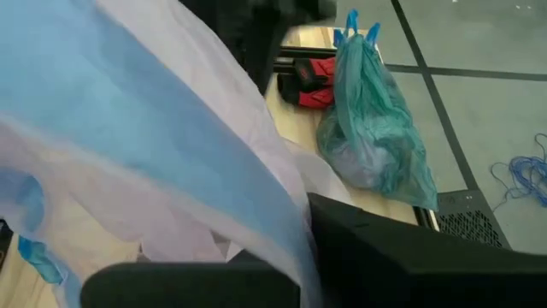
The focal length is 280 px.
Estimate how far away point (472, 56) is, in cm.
212.0
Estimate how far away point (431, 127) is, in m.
1.723
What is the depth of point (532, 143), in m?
1.783
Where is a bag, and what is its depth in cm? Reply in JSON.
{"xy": [369, 142], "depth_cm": 48.8}
